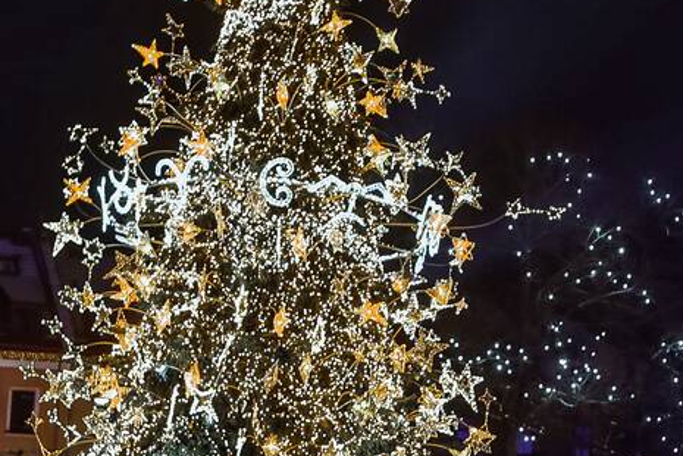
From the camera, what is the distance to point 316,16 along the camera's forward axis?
25003 mm

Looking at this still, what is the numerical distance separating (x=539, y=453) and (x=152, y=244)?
1851 inches

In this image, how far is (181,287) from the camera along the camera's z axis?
2522 cm

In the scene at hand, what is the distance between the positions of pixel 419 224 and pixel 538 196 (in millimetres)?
25751

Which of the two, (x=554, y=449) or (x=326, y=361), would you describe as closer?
(x=326, y=361)

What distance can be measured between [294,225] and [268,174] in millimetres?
742

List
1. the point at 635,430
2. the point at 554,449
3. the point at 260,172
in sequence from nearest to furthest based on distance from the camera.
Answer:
the point at 260,172 < the point at 635,430 < the point at 554,449

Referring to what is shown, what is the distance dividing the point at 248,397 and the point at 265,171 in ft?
9.45

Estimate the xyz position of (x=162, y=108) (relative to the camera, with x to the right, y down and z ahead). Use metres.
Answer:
(-2.32, -1.56, 25.57)

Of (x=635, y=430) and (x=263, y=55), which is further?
(x=635, y=430)

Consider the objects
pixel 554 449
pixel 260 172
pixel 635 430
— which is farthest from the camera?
pixel 554 449

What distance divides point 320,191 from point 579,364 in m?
27.4

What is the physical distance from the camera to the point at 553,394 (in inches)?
1936

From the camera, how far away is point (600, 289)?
5088 centimetres

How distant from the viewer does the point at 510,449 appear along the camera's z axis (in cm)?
5188

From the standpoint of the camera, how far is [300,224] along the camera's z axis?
24912 mm

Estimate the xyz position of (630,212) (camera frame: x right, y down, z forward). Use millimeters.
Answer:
(7723, -407, 51792)

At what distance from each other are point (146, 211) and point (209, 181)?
106 cm

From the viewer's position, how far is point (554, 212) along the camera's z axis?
39635 mm

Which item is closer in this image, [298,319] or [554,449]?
[298,319]

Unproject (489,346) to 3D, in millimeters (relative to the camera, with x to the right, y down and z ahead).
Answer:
(3817, 3047, 50227)

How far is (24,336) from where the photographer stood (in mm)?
69003

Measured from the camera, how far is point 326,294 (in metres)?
24.9
